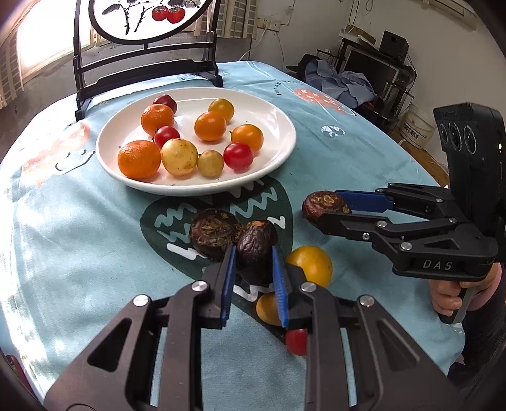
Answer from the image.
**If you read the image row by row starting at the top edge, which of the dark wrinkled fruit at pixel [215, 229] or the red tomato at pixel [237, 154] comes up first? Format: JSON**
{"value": "the red tomato"}

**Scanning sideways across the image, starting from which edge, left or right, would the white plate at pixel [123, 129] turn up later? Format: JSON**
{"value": "right"}

